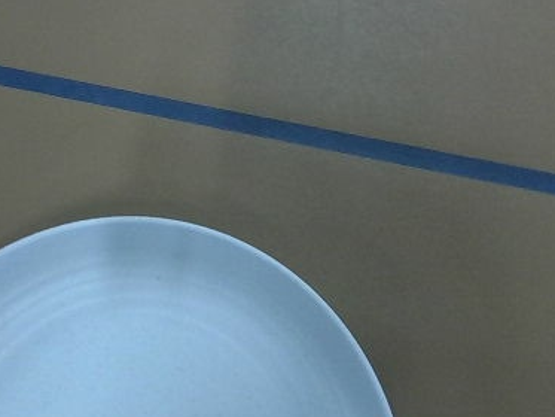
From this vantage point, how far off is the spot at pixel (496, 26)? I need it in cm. 34.1
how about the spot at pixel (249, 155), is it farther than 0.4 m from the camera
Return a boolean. False
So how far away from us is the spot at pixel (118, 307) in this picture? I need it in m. 0.305
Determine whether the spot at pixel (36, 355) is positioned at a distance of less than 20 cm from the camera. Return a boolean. False
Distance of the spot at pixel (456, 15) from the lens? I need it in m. 0.341
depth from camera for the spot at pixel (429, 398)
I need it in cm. 31.2
